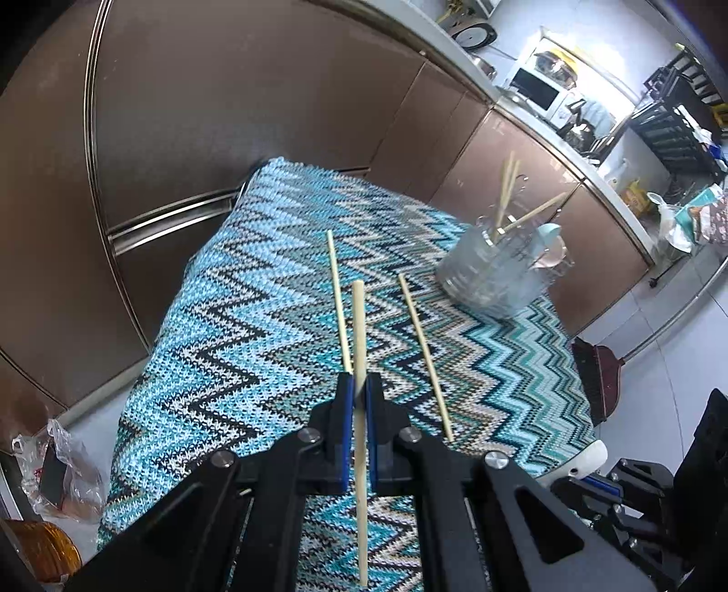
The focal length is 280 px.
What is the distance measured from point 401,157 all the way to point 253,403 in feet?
2.37

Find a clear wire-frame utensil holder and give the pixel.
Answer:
(496,273)

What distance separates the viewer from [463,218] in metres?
1.10

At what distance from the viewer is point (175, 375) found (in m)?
0.17

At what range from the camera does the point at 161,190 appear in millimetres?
271

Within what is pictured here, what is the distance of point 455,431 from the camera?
0.23 meters

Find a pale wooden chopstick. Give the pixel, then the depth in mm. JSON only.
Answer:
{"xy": [358, 337], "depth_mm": 123}

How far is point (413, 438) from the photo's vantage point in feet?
0.26

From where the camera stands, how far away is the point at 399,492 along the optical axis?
0.07 m

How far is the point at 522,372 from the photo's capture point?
0.32 metres

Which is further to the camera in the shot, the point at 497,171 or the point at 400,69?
the point at 497,171

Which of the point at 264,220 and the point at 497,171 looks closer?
the point at 264,220

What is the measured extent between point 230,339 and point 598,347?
1.00m

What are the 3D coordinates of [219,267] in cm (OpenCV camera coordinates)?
(-13.2, -3.7, 23.8)

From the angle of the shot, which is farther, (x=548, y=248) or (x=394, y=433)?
(x=548, y=248)

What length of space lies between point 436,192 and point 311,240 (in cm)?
99.6

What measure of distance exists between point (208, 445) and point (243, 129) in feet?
1.22

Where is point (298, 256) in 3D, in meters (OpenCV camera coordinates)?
(-0.065, -0.053, 0.287)

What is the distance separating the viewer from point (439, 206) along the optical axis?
1145 mm

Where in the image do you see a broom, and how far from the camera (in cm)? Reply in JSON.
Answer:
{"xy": [596, 374], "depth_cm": 62.5}

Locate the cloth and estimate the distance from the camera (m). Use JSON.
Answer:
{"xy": [237, 328], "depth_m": 0.213}
